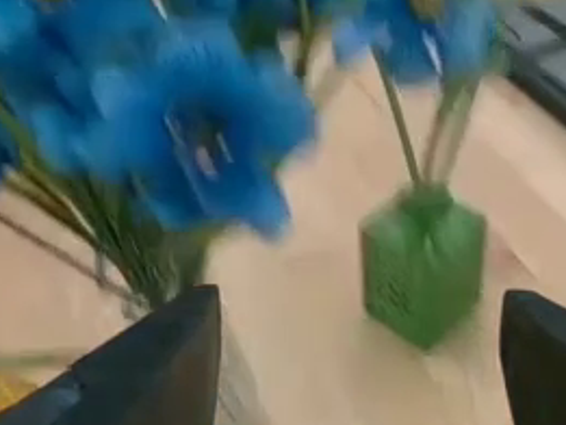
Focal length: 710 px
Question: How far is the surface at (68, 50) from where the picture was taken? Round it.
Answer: 12 cm or so.

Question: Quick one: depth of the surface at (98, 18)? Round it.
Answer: Its depth is about 12 cm.

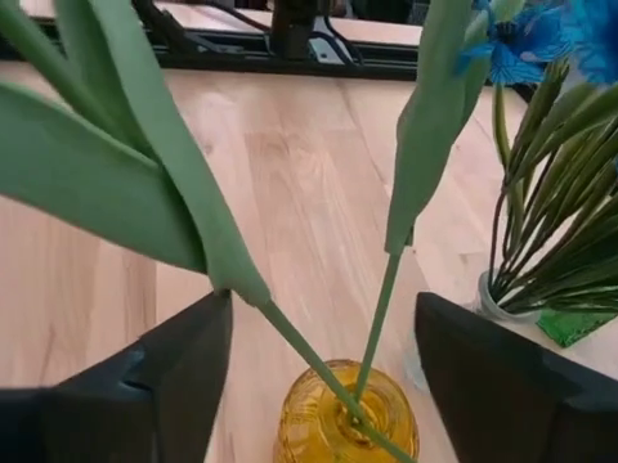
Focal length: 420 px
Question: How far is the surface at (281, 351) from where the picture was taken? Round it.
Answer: 31 cm or so.

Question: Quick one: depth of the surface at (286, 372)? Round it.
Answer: Its depth is about 30 cm.

